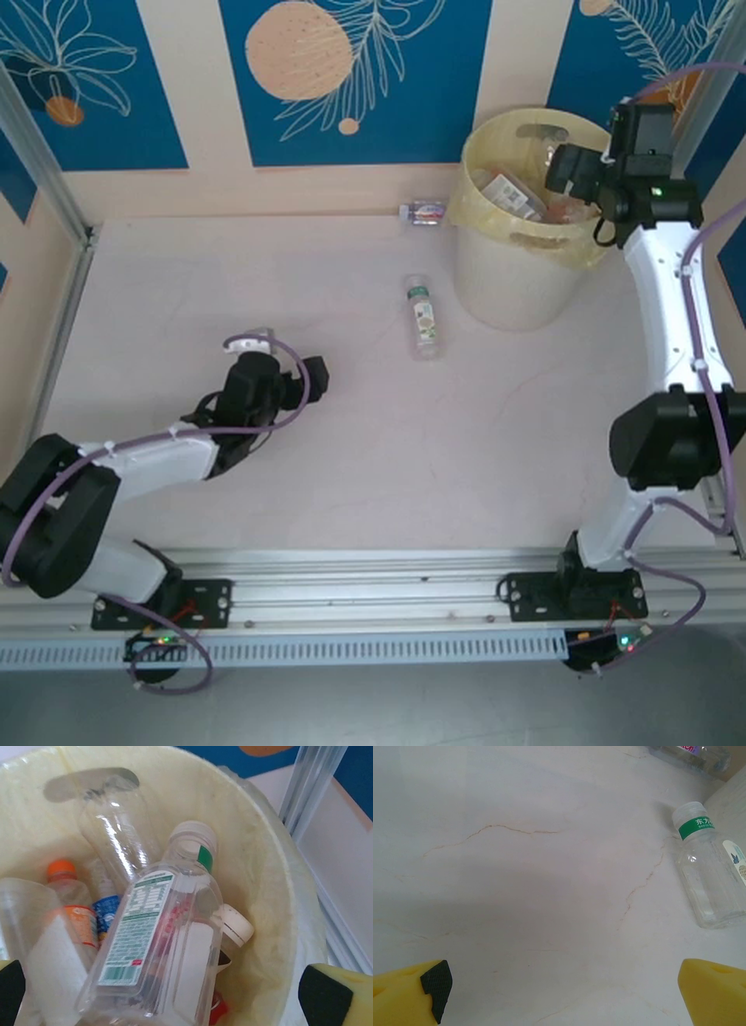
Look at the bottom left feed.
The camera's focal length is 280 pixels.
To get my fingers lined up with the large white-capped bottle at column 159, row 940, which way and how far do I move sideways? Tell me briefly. Something like 0.001 m left.
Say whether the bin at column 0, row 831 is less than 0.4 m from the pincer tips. Yes
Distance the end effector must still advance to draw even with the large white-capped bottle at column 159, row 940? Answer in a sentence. The large white-capped bottle at column 159, row 940 is 0.048 m ahead.
